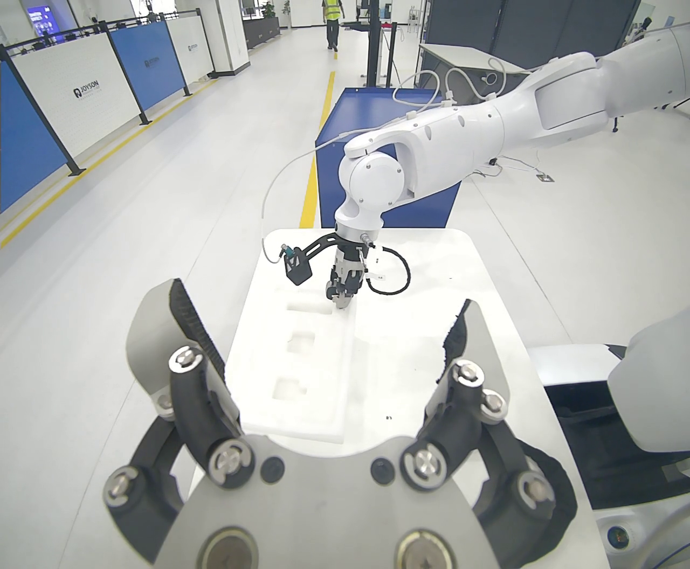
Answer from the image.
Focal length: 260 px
1. If you stretched a string from the point at (x=56, y=160) straight to the white hall partition panel near (x=87, y=92), how long would it be? Roughly is fine.
The distance separating the point at (x=56, y=160) and the white hall partition panel near (x=87, y=92) is roughly 0.9 meters.
2. How far does the point at (x=56, y=160) lie from the point of view of this shot? Roughly is fine.
Relative to the camera, the point at (x=56, y=160) sits at a depth of 2.3 meters.
3. The white hall partition panel near (x=87, y=92) vs the blue partition panel near (x=156, y=61): is the first one nearer the camera? Reply YES or NO.
YES
